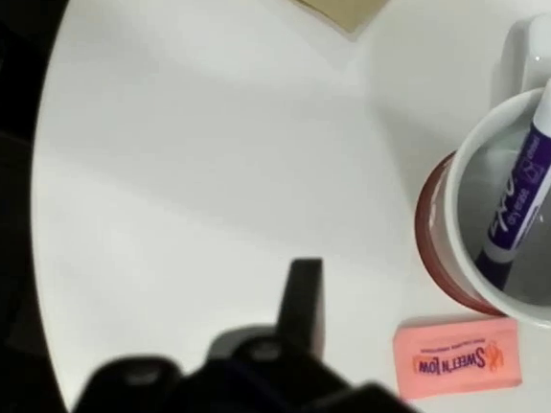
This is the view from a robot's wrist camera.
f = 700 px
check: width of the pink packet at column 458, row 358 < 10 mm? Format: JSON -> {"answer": false}
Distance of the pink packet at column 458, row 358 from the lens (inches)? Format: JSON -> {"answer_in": 13.7}
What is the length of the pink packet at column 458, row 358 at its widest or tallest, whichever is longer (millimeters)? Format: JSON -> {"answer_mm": 62}
